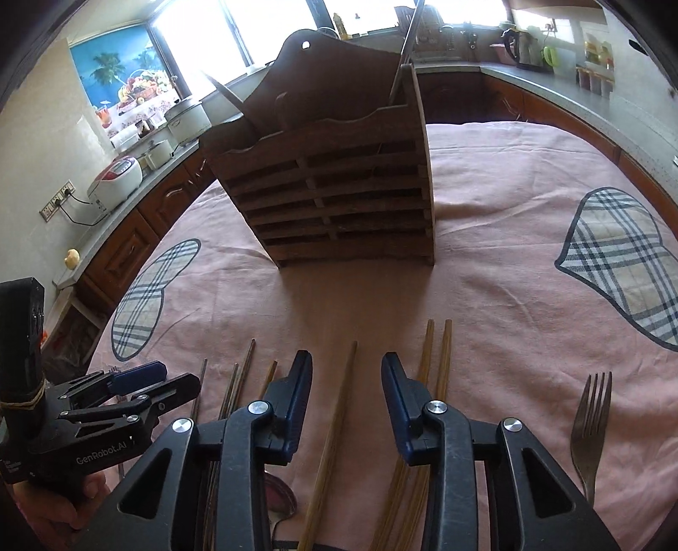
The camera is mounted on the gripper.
[request] Kindly provide the distance between pixel (293, 287) and pixel (416, 464). Give it in inches.
[reply] 6.7 inches.
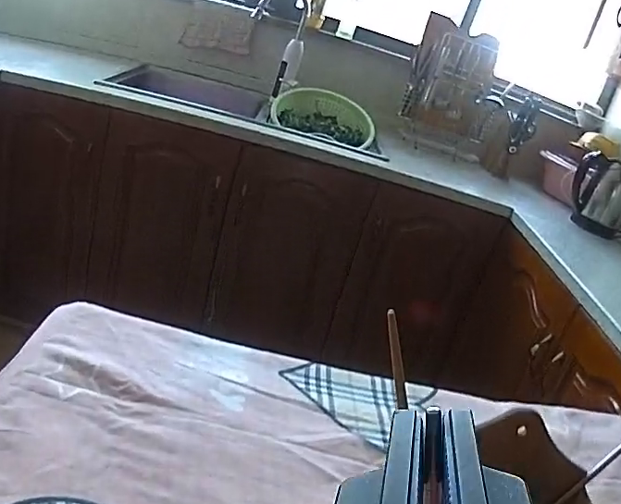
[request] Kindly provide the distance between pixel (269, 438) and pixel (564, 253). Give it in inches.
[reply] 36.7 inches.
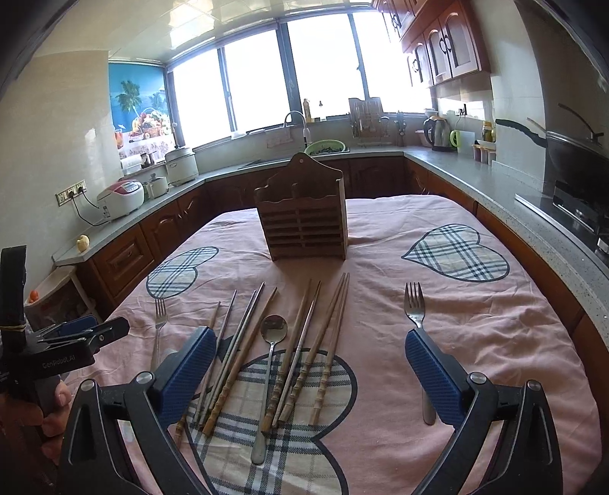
[request] Kindly provide the distance between pixel (245, 178) and pixel (234, 102). Give it in inches.
[reply] 44.2 inches.
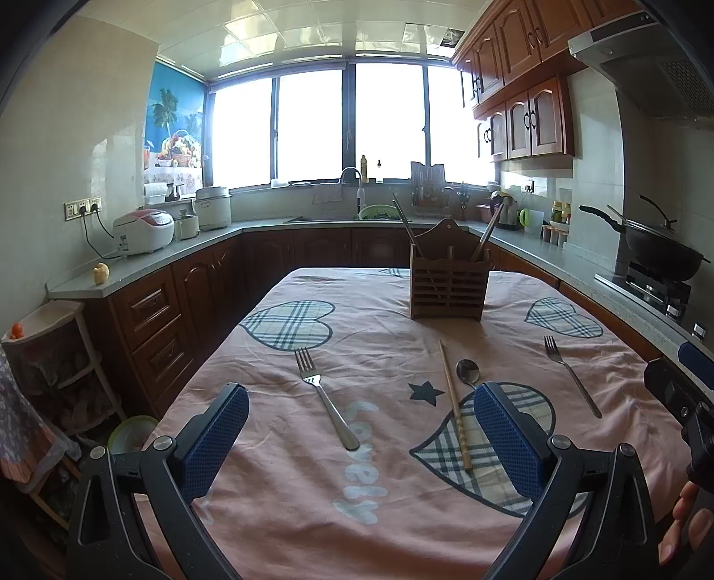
[request] Kindly provide the distance between pixel (203, 288) and pixel (323, 204). Give it in inches.
[reply] 47.2 inches.
